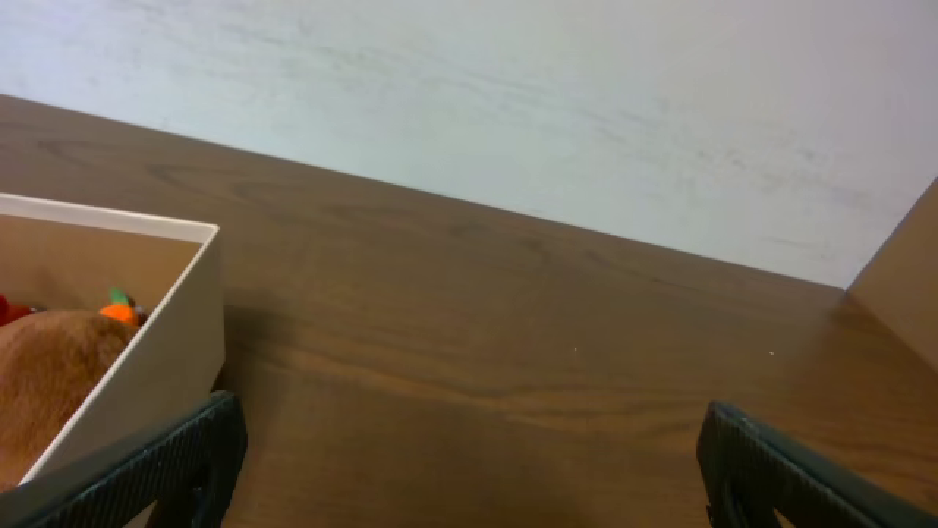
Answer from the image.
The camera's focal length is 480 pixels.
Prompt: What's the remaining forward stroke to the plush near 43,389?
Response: Approximately 7 cm.

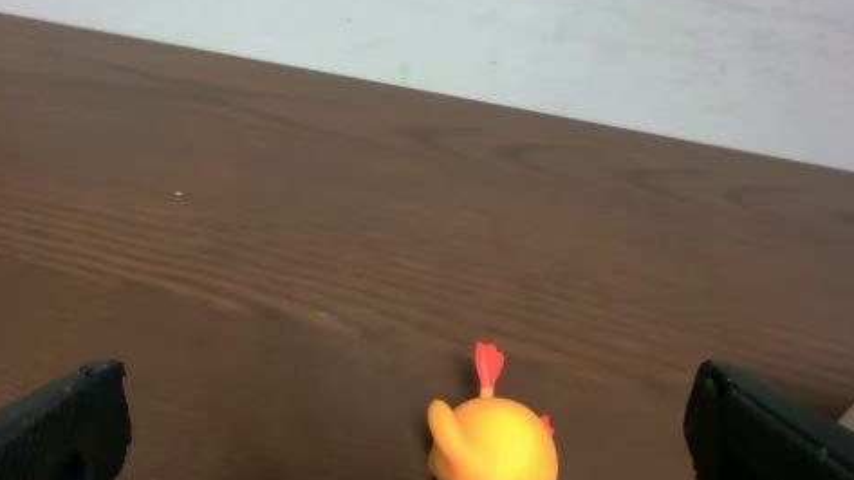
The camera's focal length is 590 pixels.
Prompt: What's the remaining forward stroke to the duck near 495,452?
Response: Approximately 9 cm.

